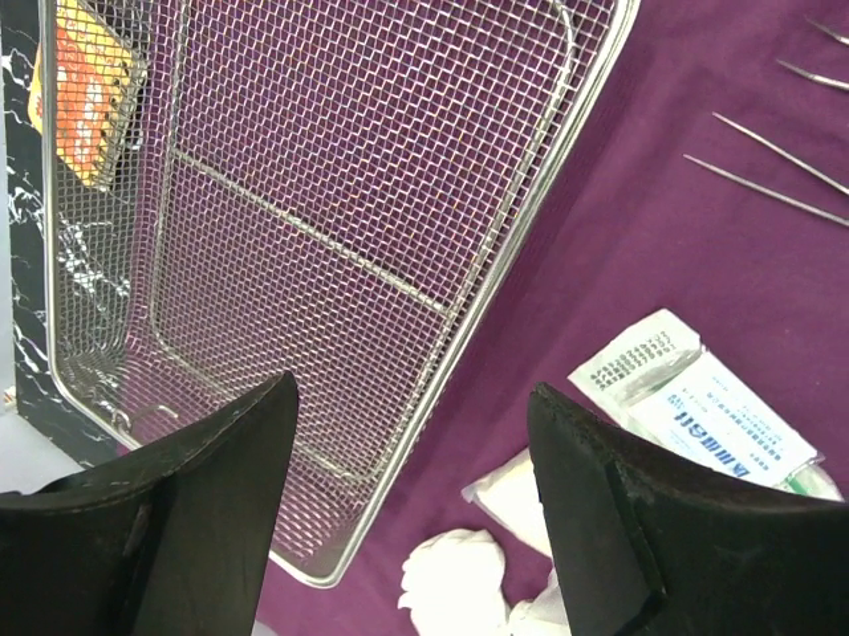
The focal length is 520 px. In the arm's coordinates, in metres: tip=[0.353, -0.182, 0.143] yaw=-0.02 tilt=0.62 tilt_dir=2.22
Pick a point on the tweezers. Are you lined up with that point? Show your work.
Tweezers: at (779, 151)
Spot straight below the gripper: (476, 313)
Offset right in the picture ~ 0.096 m
Offset up in the picture ~ 0.060 m
Picture right, in the arm's axes = (cos(yaw), sin(yaw)) = (cos(-0.02), sin(-0.02)) = (1.000, -0.020)
Picture up, in the arm's axes = (-sin(yaw), cos(yaw)) = (0.020, 1.000)
Move = offset right * picture right + offset up * picture up = 0.096 * (1.000, -0.020) + 0.060 * (0.020, 1.000) = (0.097, 0.058) m
Goal = tip + move = (0.353, -0.182) + (0.097, 0.058) = (0.450, -0.124) m
Length of the move = sqrt(0.097**2 + 0.058**2) = 0.113 m
Lined up (within 0.02 m)? 0.113 >= 0.02, so no
